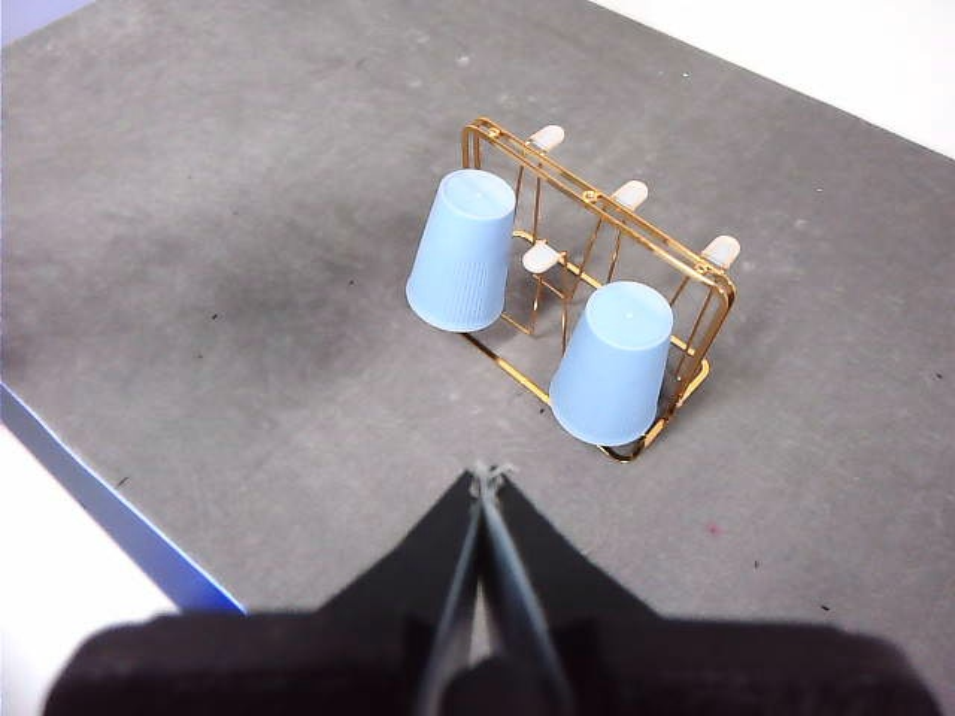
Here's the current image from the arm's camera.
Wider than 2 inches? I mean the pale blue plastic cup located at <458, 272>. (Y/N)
Y.

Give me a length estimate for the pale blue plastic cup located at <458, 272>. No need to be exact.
Approximately 5 inches.

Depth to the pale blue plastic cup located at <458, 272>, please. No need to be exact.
Approximately 19 inches.

